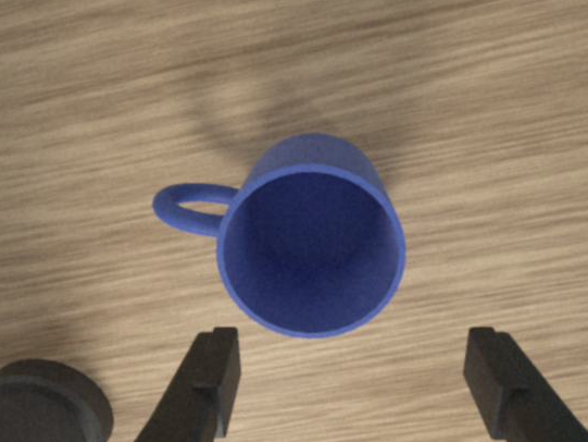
**Question:** the spot at [21, 71] vs the spot at [364, 333], which is further away
**Answer:** the spot at [364, 333]

**Question:** Please tell me the depth of the mug at [300, 236] as seen from the camera. In mm, please.
**Answer:** 265 mm

**Question:** Work out which of the spot at [129, 378] and the spot at [299, 255] is closer to the camera.
**Answer:** the spot at [299, 255]

**Question:** Compute the norm of the vector from the mug at [300, 236] to the spot at [364, 333]. In mm, please.
**Answer:** 78 mm

**Question:** For this image, determine the depth of the spot at [244, 46]. In mm, please.
**Answer:** 237 mm

**Question:** Say the depth of the spot at [398, 410]. In mm, please.
**Answer:** 308 mm

**Question:** How far does the camera sit from the spot at [573, 197]? In mm, please.
**Answer:** 253 mm

